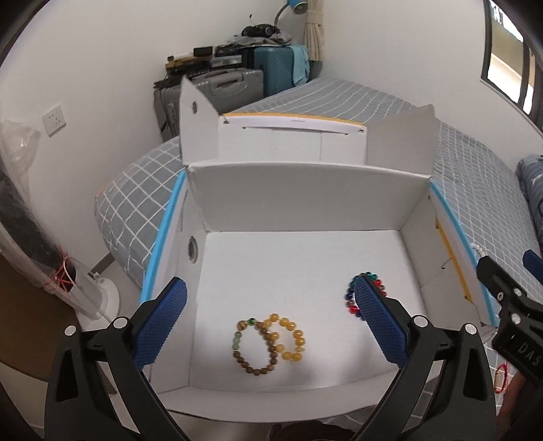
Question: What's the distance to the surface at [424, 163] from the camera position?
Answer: 24.4cm

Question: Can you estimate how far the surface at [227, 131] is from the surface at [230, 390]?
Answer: 45.7cm

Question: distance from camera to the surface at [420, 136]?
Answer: 24.6cm

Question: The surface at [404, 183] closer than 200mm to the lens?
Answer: No

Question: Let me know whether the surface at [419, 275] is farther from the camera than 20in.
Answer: No

